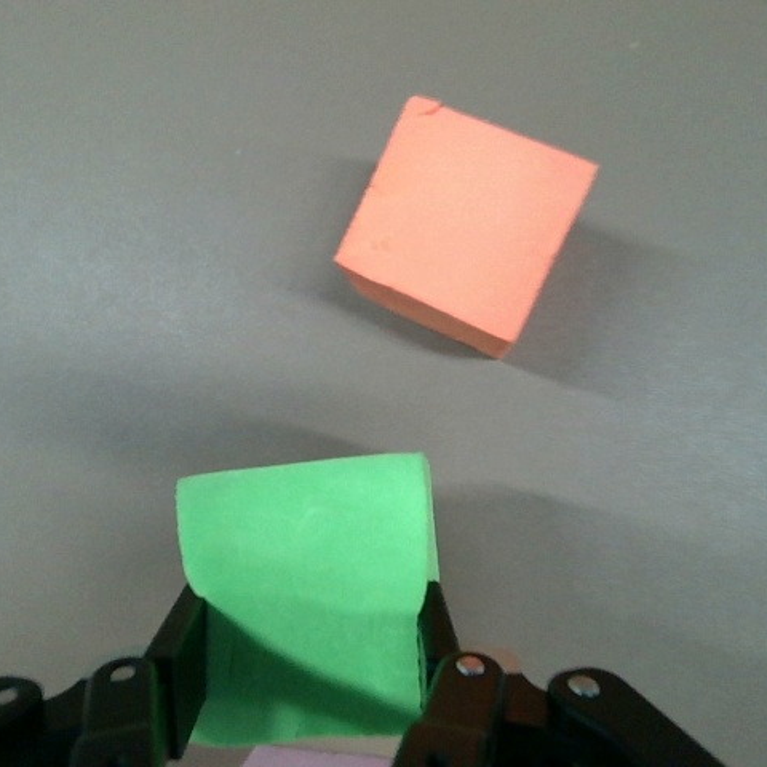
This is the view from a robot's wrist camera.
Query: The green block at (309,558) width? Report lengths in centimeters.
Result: Roughly 4.8 centimeters.
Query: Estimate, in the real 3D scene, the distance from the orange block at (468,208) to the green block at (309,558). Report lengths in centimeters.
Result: Roughly 11.3 centimeters.
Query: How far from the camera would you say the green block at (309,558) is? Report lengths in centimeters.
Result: Roughly 13.8 centimeters.
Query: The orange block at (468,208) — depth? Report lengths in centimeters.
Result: Roughly 18.7 centimeters.
